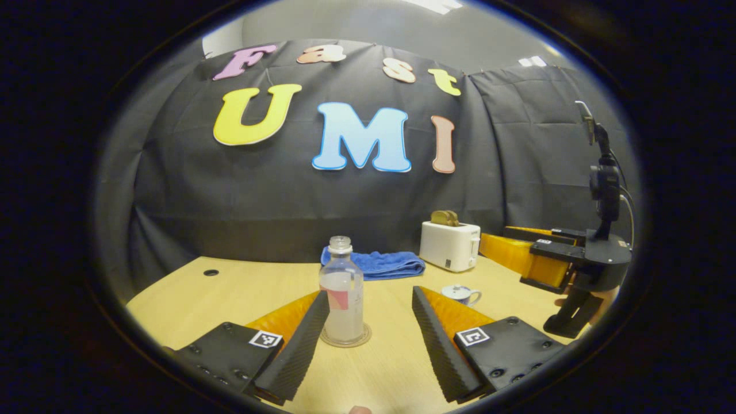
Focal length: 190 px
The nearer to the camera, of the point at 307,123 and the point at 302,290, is the point at 302,290.
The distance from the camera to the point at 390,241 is 0.681 meters.
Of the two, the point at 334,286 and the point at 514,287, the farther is the point at 514,287.
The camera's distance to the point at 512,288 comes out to 0.357 meters.
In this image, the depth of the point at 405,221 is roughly 0.692 meters.
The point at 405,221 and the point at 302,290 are 0.459 meters apart.
